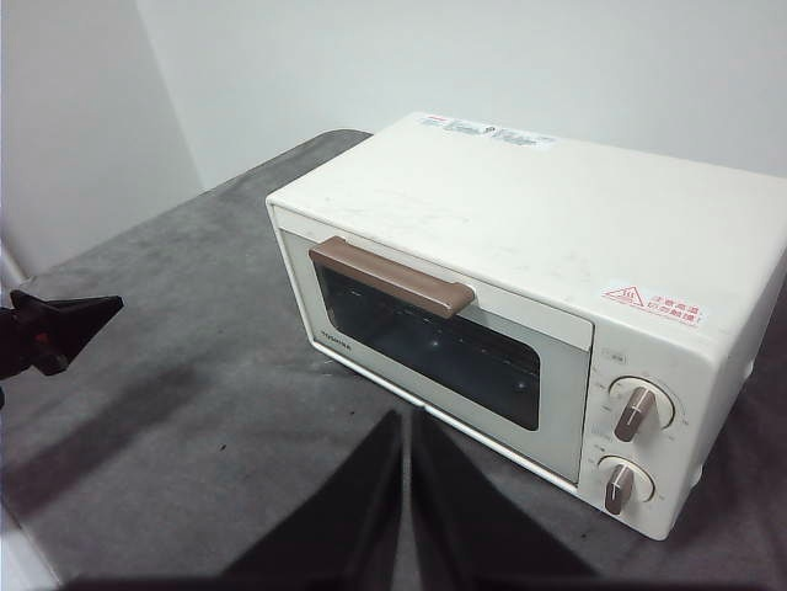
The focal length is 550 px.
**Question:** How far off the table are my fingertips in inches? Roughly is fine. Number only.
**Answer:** 12

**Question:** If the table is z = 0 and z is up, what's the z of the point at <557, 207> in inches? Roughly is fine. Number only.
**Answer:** 8

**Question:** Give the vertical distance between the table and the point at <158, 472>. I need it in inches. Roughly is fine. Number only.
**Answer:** 0

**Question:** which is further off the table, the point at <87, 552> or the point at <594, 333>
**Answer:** point at <594, 333>

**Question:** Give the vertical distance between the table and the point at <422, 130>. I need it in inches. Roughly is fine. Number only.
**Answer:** 8

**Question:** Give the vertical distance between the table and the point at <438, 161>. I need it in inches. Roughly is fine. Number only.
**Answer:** 8

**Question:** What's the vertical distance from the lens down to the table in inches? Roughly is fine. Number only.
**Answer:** 16

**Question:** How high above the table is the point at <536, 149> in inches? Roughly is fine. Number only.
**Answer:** 8

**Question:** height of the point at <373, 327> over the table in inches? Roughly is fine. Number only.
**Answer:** 3

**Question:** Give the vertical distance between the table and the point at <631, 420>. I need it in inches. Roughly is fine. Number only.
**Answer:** 6

